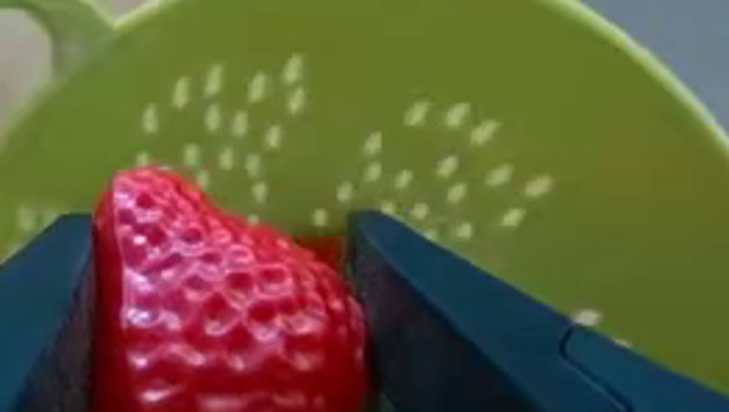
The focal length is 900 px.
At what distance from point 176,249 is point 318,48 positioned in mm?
71

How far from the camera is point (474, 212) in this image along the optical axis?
7.69 inches

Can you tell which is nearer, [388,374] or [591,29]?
[388,374]

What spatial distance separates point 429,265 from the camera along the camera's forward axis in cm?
9.3

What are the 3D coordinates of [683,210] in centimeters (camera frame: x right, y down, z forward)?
(5.3, 0.0, 17.5)

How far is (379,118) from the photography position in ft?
0.592

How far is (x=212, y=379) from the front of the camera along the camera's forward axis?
0.301 feet

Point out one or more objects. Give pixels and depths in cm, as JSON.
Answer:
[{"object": "red strawberry", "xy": [226, 343], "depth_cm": 9.3}, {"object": "lime-green bowl", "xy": [466, 182], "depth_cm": 19.1}]

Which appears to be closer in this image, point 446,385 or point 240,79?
point 446,385

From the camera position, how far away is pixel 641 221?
18.1cm

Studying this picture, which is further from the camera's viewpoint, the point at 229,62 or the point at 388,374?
the point at 229,62

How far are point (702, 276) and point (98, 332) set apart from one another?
12.0 cm

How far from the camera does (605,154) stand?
0.579 feet

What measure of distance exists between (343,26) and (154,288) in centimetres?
7.3

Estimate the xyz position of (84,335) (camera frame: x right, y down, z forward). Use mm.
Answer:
(-28, 13, 89)

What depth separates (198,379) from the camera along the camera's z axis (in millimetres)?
91

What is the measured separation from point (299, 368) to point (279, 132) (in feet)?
0.294

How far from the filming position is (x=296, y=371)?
94 millimetres
